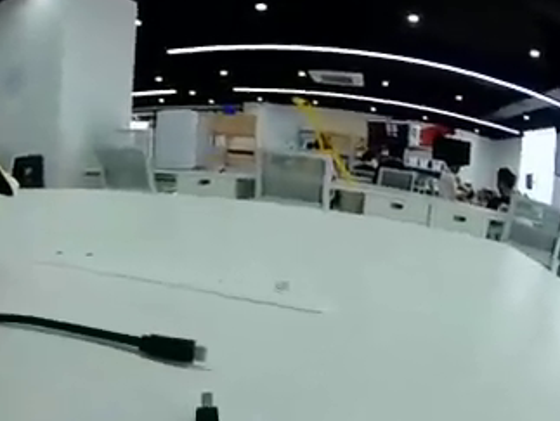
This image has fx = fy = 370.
In this image, the depth of point (247, 47) is roughly 4.7 m.
In this image, the depth of point (6, 304) is roughly 0.2 m.
In this image, the depth of point (345, 123) is roughly 5.4 m.
In this image, the depth of point (189, 158) is roughly 2.2 m.
In this image, the depth of point (63, 153) is roughly 2.5 m.
In this image, the depth of point (163, 118) is roughly 2.2 m.
